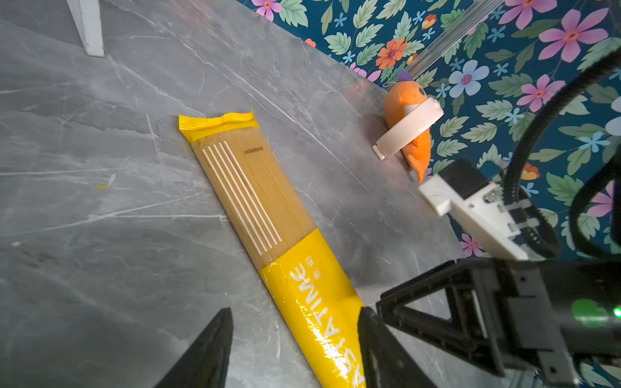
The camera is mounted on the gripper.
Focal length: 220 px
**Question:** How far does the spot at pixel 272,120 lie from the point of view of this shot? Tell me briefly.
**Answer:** Roughly 30.9 centimetres.

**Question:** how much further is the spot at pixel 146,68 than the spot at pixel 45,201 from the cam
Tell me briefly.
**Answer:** Estimated 8.4 centimetres.

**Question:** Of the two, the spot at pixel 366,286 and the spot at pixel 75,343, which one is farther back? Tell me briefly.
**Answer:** The spot at pixel 366,286.

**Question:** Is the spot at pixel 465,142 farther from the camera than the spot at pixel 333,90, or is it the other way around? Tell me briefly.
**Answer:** The spot at pixel 465,142 is further.

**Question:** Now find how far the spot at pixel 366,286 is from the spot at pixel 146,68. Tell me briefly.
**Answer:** That's roughly 34.7 centimetres.

